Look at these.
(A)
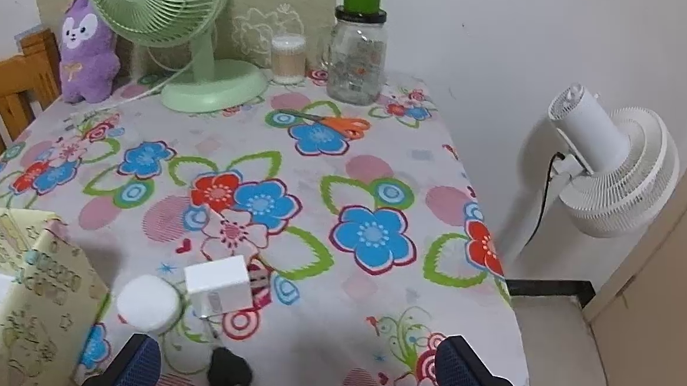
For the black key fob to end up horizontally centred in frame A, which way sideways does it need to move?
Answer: Right.
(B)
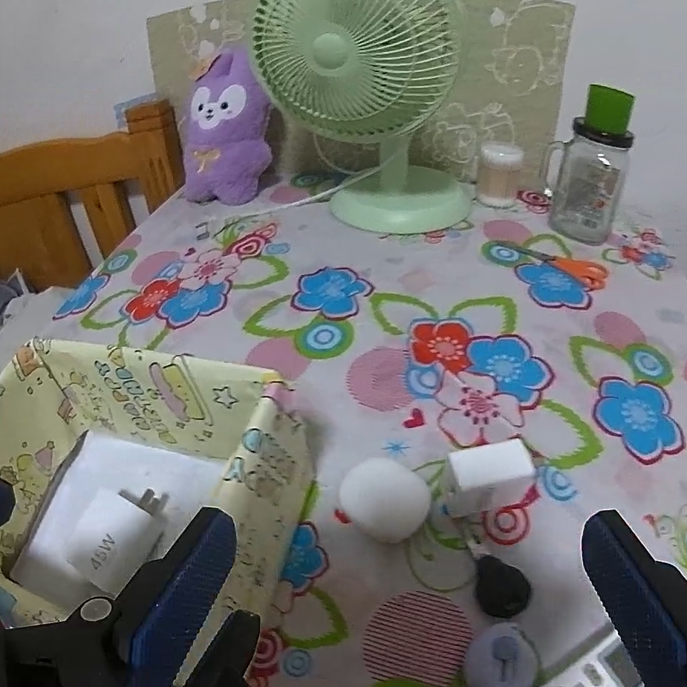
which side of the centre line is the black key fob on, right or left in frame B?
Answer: Right.
